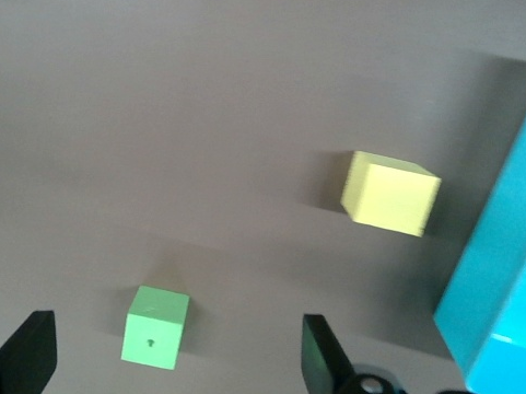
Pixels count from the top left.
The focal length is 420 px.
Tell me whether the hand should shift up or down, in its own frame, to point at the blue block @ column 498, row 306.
down
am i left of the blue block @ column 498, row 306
Yes.
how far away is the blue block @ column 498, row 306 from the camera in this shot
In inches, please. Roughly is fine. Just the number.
15
